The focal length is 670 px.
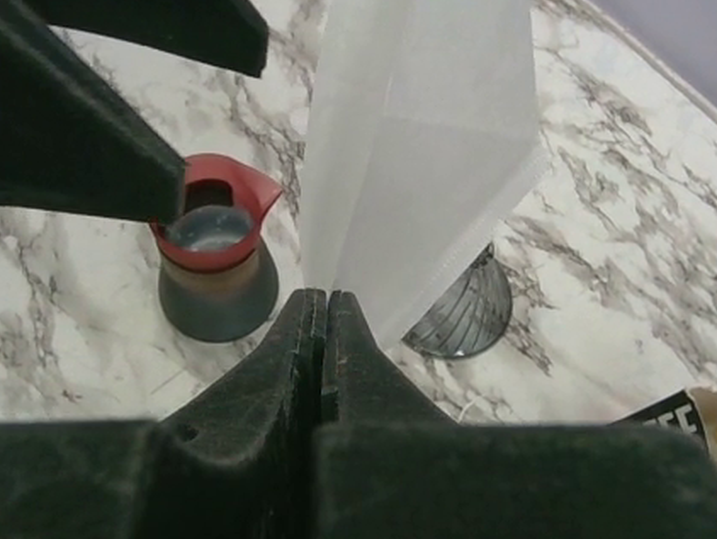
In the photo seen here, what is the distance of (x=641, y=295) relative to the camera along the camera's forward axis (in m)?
0.56

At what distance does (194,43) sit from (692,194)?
57.7cm

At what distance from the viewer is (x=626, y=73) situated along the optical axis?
2.214 ft

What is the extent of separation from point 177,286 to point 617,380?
0.34m

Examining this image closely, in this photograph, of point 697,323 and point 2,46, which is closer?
point 2,46

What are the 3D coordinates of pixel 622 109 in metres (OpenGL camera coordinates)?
(0.263, 0.159, -0.652)

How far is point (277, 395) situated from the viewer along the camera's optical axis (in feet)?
0.29

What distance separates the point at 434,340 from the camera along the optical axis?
521 millimetres

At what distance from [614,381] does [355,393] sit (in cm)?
48.4

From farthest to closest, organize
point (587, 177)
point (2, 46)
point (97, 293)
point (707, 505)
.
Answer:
point (587, 177)
point (97, 293)
point (2, 46)
point (707, 505)

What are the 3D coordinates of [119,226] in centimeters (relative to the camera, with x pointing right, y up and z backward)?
(-19.3, 3.4, -53.5)

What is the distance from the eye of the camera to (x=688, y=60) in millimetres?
671

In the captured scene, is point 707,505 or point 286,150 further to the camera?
point 286,150

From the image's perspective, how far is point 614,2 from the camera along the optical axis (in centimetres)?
70.4

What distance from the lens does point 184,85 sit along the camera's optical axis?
603mm

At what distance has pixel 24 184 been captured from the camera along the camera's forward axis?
112mm

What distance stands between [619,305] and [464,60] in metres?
0.45

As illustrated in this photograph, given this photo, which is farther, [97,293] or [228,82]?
[228,82]

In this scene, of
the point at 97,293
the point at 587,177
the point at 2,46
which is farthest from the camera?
the point at 587,177

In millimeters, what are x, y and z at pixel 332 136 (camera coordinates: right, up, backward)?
(-6, 30, -149)

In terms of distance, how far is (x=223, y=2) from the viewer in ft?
0.48

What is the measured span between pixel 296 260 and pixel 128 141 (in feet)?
1.43

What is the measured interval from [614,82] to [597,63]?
0.03 metres
